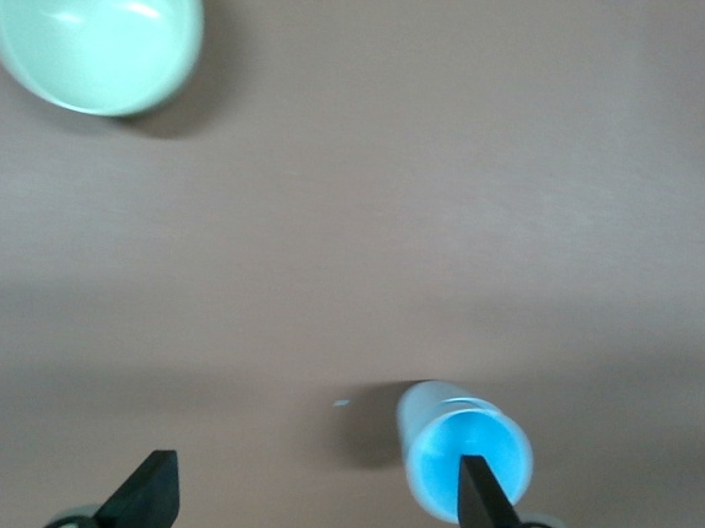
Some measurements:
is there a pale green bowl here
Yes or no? Yes.
